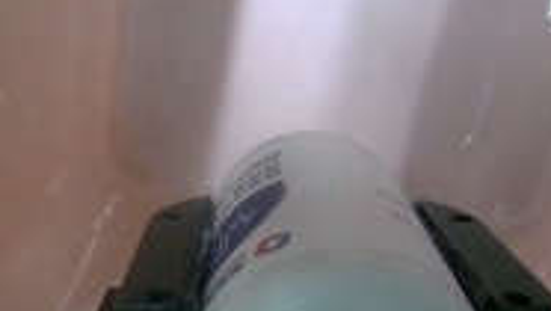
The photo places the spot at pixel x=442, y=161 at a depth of 206 millimeters.
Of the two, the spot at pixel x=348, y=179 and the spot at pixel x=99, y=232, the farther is the spot at pixel x=99, y=232.
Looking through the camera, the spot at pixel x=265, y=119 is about 201 millimeters away.
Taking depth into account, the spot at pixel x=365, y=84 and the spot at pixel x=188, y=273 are 127 millimeters apart.
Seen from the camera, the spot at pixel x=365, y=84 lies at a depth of 198 millimeters.
